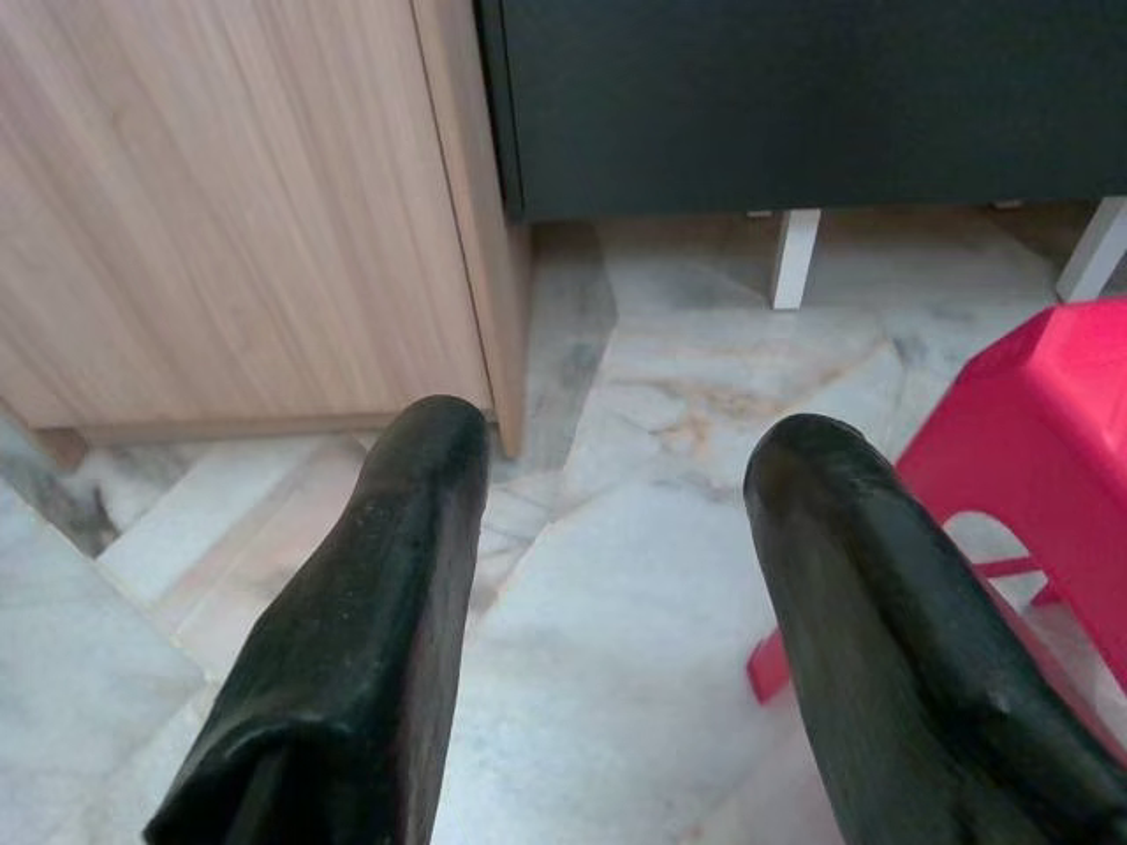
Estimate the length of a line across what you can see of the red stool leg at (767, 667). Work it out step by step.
Physical span ~ 4.6 cm
Edge pixels: (761, 642), (774, 694)
Span in pixels = sqrt((774 - 761)**2 + (694 - 642)**2) = 54 px
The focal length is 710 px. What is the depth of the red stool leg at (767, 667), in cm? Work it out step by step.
Distance = focal length * physical span / span in pixels = 710 * 4.6 / 54 = 60.5 cm
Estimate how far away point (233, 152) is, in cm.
56.8
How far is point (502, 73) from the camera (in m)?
0.679
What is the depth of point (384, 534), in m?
0.068
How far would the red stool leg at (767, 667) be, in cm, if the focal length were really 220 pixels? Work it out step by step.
Distance = focal length * physical span / span in pixels = 220 * 4.6 / 54 = 18.7 cm
